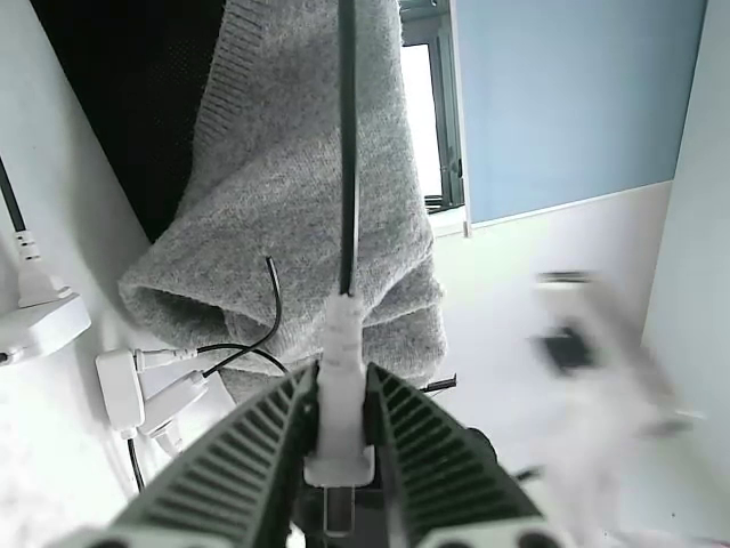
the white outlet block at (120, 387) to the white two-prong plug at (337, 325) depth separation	0.17 metres
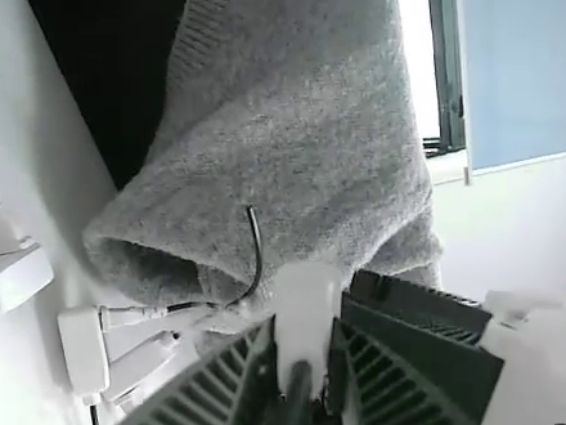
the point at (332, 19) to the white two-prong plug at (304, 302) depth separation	0.20 metres
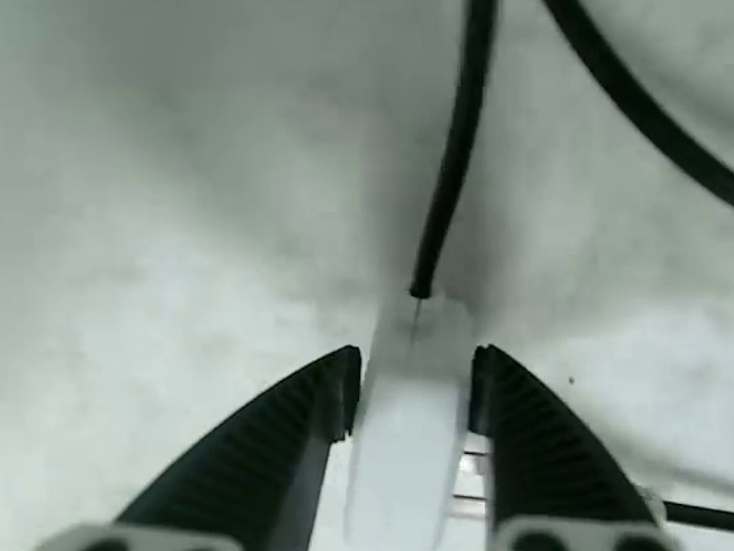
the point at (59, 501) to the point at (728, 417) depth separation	0.05 metres
